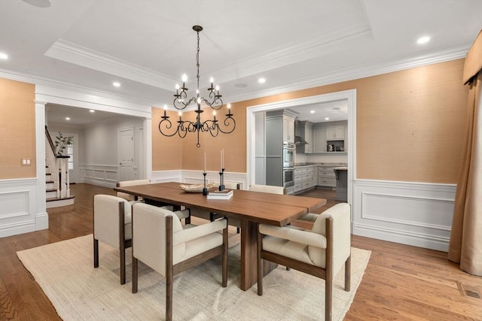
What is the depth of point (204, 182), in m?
2.72
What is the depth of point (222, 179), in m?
2.76
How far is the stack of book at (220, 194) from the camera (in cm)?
249.0
